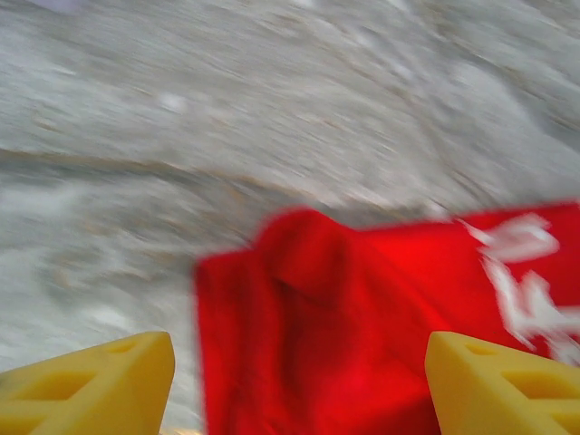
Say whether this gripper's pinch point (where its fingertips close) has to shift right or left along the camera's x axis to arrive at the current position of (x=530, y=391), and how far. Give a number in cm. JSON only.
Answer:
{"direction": "right", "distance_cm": 4.6}

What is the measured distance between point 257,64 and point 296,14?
50 millimetres

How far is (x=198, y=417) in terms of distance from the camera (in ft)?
0.558

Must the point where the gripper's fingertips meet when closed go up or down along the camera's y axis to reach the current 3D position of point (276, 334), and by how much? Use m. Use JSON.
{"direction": "down", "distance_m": 0.022}

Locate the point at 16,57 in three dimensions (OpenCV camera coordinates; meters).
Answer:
(-0.137, -0.079, 0.174)

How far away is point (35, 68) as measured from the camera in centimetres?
17.6

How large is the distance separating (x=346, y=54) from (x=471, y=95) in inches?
4.15

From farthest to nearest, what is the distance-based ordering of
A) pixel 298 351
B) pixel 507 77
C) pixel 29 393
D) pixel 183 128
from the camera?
1. pixel 507 77
2. pixel 183 128
3. pixel 298 351
4. pixel 29 393

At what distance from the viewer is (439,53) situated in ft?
0.872

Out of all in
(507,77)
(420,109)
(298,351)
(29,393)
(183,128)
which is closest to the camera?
(29,393)

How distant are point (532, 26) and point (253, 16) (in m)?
0.252

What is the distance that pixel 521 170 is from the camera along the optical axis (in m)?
0.270

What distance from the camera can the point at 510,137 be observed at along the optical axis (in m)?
0.273

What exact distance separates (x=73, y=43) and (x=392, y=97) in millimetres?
193

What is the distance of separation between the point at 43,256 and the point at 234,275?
8.8cm

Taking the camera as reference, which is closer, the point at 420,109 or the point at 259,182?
the point at 259,182

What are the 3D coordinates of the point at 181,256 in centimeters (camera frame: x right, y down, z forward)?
(-5.8, 2.0, 18.1)

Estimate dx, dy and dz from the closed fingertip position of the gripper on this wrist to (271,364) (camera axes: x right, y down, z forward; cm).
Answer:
(-1.2, 3.5, 7.6)

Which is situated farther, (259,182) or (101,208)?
(259,182)

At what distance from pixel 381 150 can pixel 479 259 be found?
8.9 centimetres

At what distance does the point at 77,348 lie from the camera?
16.0cm

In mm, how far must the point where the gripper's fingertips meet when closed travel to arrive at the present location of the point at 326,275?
83

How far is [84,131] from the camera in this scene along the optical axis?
178 mm

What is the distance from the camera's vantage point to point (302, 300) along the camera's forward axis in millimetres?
177

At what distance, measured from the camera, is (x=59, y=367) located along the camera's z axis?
0.234 ft

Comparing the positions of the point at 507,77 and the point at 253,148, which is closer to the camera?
the point at 253,148

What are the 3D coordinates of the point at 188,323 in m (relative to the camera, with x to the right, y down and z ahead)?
(-0.053, 0.052, 0.177)
